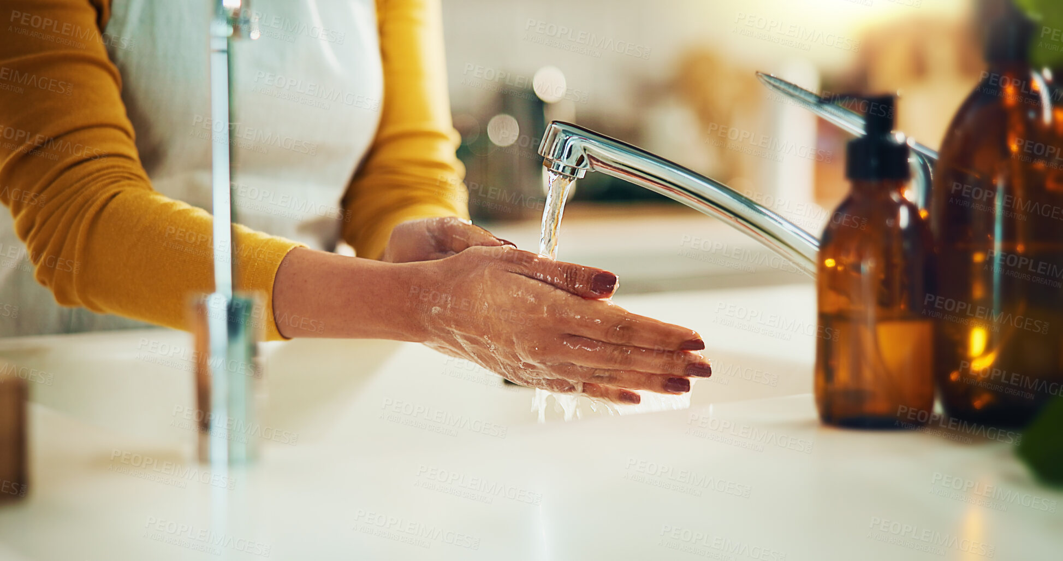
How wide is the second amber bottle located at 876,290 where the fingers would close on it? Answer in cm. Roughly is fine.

The second amber bottle located at 876,290: about 6 cm.

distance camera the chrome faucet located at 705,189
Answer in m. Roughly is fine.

Roughly 0.65 m.

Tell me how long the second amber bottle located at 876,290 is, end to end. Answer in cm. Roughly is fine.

Roughly 19 cm.

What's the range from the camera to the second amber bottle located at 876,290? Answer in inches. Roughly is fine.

26 in from the camera.

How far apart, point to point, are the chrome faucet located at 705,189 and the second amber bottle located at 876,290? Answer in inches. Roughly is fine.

About 4 in apart.

